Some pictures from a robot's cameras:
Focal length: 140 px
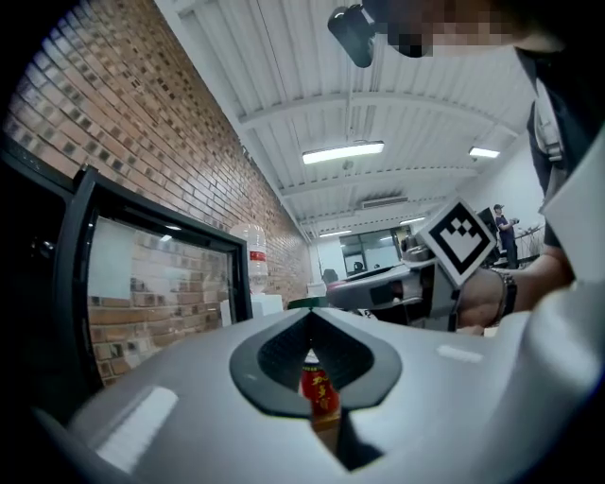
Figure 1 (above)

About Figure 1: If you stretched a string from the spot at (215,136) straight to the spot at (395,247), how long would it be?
Roughly 4.9 metres.

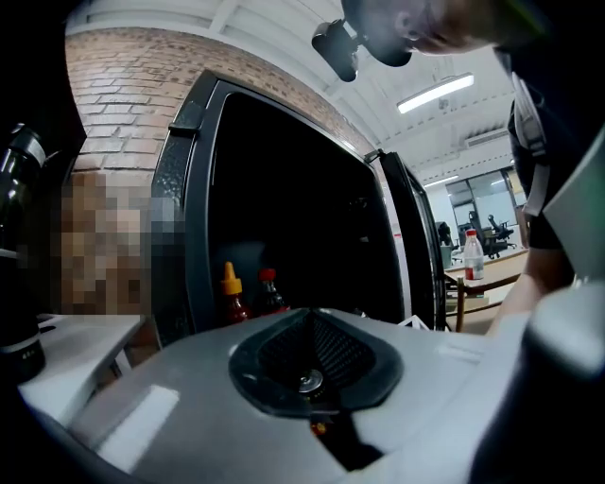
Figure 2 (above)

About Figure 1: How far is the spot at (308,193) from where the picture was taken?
Around 3.2 metres.

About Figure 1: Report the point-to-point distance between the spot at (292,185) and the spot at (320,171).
They're about 0.7 metres apart.

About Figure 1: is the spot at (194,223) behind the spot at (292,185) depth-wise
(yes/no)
No.

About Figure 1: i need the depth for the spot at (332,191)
I'd estimate 3.3 metres.

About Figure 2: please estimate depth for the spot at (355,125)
1.6 metres, roughly.

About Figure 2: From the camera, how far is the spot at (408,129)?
Depth: 2.0 metres.

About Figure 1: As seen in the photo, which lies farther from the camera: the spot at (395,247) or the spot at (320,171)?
My answer is the spot at (395,247).

